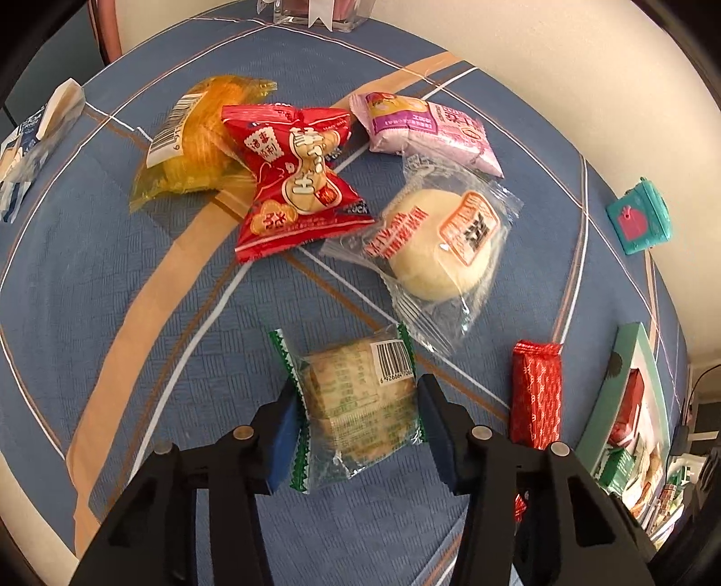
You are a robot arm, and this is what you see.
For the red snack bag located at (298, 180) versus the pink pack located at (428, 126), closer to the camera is the red snack bag.
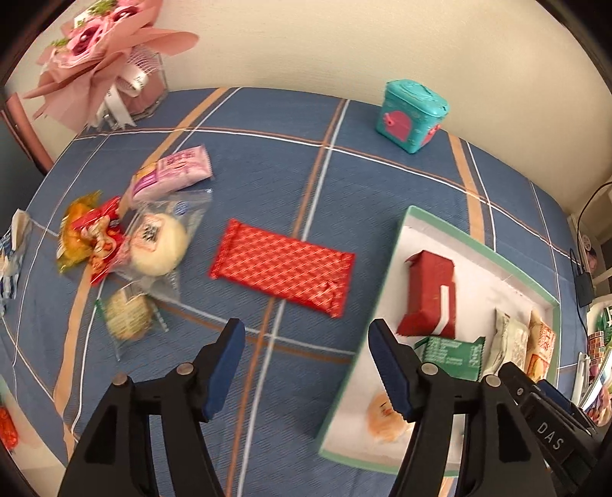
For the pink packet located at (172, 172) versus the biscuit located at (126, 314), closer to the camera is the biscuit.
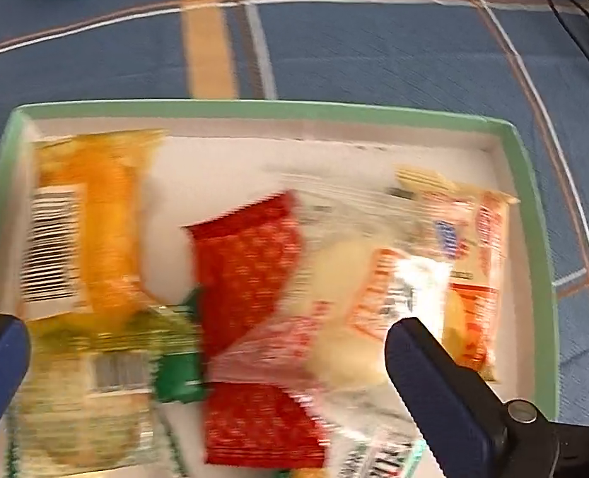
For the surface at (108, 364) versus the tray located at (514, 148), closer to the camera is the surface at (108, 364).
